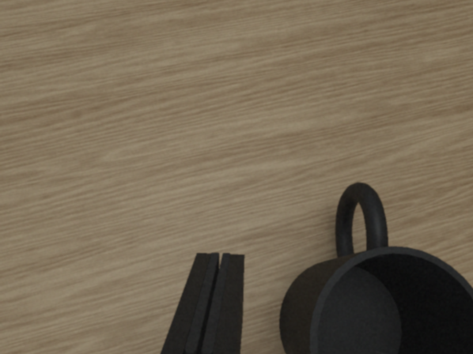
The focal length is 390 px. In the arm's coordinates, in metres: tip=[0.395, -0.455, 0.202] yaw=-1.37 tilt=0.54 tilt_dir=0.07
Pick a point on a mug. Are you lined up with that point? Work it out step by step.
Mug: at (382, 299)
Spot straight below the gripper: (221, 285)
Error right in the picture ~ 0.098 m
Error up in the picture ~ -0.005 m
Picture right, in the arm's axes = (cos(yaw), sin(yaw)) = (cos(-1.37), sin(-1.37)) = (0.199, -0.980)
Picture up, in the arm's axes = (-sin(yaw), cos(yaw)) = (0.980, 0.199)
Move = error right * picture right + error up * picture up = 0.098 * (0.199, -0.980) + (-0.005) * (0.980, 0.199) = (0.015, -0.097) m
Target = tip + move = (0.395, -0.455) + (0.015, -0.097) = (0.410, -0.552) m
Distance to move = sqrt(0.015**2 + (-0.097)**2) = 0.098 m
Lined up (within 0.02 m)? 0.098 >= 0.02, so no
